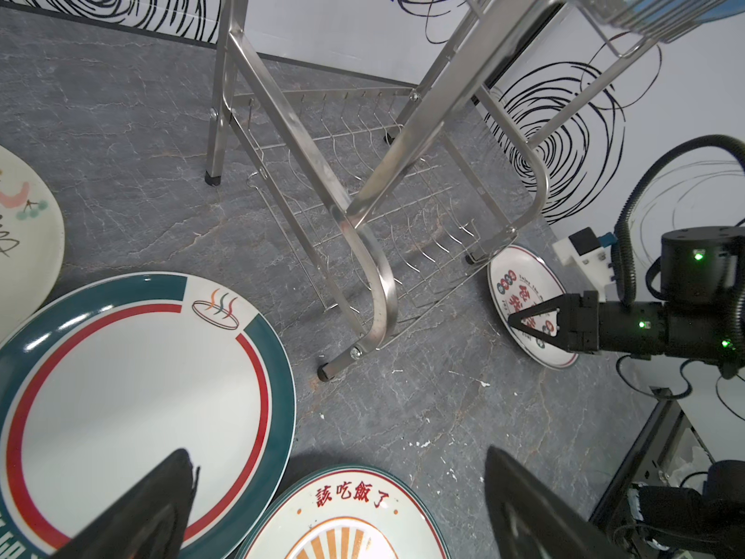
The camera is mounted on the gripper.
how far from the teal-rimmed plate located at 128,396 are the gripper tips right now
20.9 centimeters
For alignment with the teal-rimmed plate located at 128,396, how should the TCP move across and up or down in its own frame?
15.4 centimeters left, 8.6 centimeters down
